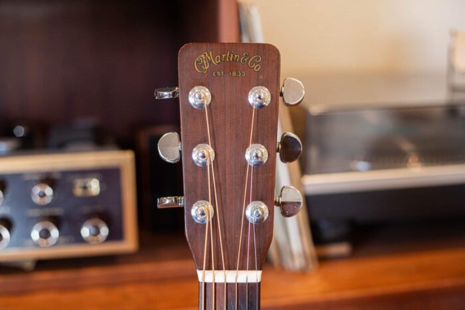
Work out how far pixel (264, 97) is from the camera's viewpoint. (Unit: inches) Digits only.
21.4
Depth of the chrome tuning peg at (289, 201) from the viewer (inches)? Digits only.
22.2
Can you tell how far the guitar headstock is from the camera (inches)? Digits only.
21.9
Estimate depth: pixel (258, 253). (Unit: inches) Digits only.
22.6
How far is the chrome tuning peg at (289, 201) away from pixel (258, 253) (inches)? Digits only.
1.8
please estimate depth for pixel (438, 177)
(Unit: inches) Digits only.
30.1
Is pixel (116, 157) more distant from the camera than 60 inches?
no
